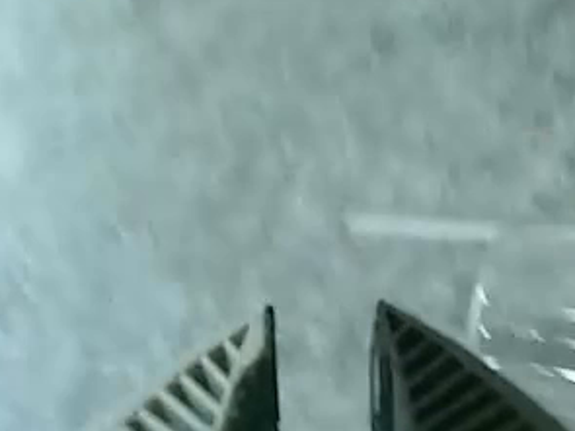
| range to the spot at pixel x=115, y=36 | 23.3 centimetres |
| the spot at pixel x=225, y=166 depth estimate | 21.2 centimetres |
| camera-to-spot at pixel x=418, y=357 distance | 11.5 centimetres |
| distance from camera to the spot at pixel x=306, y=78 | 21.4 centimetres |
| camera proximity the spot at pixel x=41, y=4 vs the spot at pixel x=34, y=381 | the spot at pixel x=34, y=381 |
